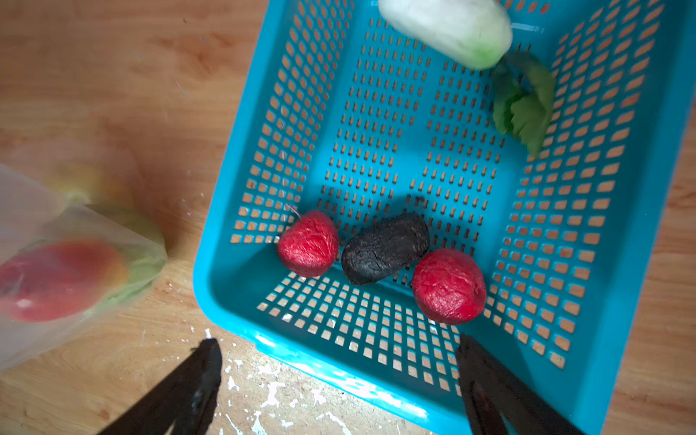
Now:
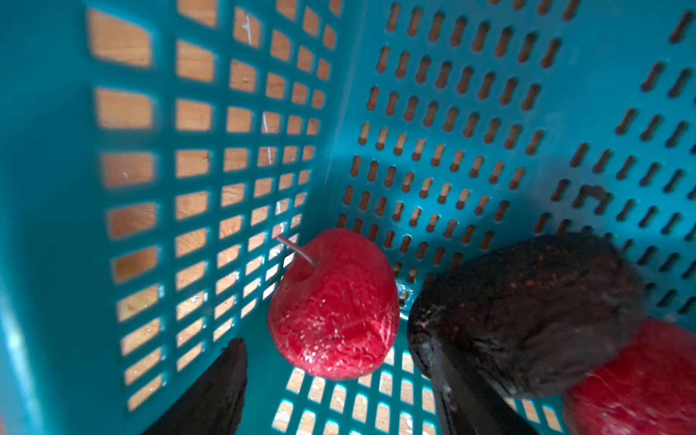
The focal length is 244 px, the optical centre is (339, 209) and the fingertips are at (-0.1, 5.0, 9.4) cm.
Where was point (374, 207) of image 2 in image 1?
[331, 208]
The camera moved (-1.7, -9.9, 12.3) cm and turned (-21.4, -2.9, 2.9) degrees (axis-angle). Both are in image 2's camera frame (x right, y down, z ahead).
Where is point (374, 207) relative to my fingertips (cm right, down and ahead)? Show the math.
Same point in image 1: (331, 208)
Lens distortion: small
Without the rotation = (331, 208) rotated by (21.4, 2.9, -2.9) degrees = (341, 112)
Disparity in y = 112 - 207 = -95 px
Pixels from centre = 112 - 209 = -97 px
Depth = (focal length * move down - pixels from centre * move ahead) / disparity = (244 * (-9.9) - (-97) * 12.3) / (-95) = (-2415.6 - (-1193.1)) / (-95) = -1222.5 / (-95) = 12.9 cm
Right of the camera = (x - centre x) * depth / focal length = (374 - 339) * 12.9 / 244 = 1.9 cm
Down from the camera = (y - centre y) * depth / focal length = (207 - 209) * 12.9 / 244 = -0.1 cm
Offset = (right, down, depth) - fingertips = (1.9, -0.1, 12.9) - (-0.1, 5.0, 9.4) = (2.0, -5.1, 3.5) cm
Between the fingers? no
